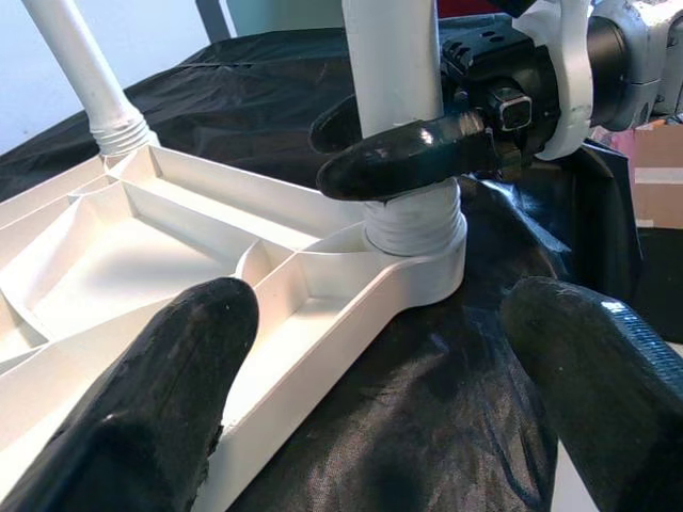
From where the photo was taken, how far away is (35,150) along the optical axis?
519 mm

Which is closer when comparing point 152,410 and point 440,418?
point 152,410

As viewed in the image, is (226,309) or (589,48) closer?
(226,309)

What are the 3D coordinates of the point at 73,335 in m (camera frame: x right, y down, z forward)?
(-0.140, 0.041, 0.219)

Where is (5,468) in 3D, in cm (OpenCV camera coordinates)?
(-14.6, 9.1, 18.5)

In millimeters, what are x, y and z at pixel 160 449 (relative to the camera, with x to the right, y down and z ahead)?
(-27, 28, 62)

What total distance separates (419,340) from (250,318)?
12.5 centimetres

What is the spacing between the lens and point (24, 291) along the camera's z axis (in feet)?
0.901

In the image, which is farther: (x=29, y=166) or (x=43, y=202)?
(x=29, y=166)

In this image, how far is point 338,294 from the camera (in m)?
0.229

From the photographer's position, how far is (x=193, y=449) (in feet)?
0.233

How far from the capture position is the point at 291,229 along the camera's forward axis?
0.293 metres

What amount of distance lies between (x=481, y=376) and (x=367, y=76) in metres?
0.134

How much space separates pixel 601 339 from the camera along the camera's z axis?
0.230 feet

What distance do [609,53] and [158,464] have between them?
22.1 cm

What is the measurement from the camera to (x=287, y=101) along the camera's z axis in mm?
472

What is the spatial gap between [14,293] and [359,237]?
0.219m

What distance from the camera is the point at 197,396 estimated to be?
0.072 m

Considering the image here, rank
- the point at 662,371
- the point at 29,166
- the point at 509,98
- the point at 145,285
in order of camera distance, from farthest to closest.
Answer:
the point at 29,166 > the point at 145,285 > the point at 509,98 > the point at 662,371

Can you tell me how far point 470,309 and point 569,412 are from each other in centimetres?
13.4

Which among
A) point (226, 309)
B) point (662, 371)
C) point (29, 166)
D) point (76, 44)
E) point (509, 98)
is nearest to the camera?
point (662, 371)

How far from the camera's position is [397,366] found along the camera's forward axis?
19.7 cm

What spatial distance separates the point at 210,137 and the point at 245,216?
178 millimetres
